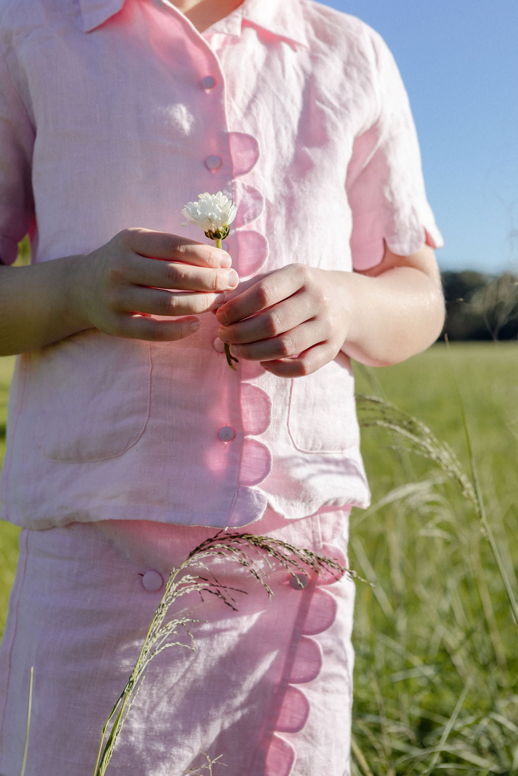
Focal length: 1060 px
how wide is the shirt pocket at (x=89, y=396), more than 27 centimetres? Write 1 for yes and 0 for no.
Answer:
0
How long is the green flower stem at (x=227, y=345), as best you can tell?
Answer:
9.9 centimetres
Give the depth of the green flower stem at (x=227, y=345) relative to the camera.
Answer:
81.1 centimetres
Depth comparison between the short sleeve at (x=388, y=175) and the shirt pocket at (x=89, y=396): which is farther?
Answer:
the short sleeve
